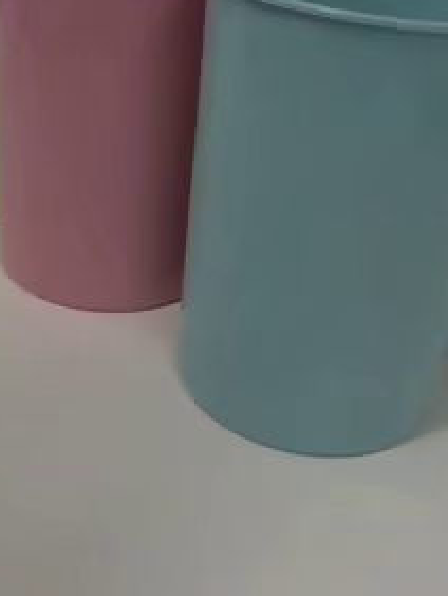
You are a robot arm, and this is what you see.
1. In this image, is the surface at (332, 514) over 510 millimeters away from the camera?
No.
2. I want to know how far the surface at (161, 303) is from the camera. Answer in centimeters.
The depth is 53.6 centimeters.
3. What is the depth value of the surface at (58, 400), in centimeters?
Maybe 44.6 centimeters.
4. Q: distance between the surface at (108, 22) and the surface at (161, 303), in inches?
That's roughly 7.1 inches.
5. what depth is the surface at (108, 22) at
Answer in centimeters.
Around 43.0 centimeters.
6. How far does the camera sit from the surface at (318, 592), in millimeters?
It's roughly 359 millimeters from the lens.
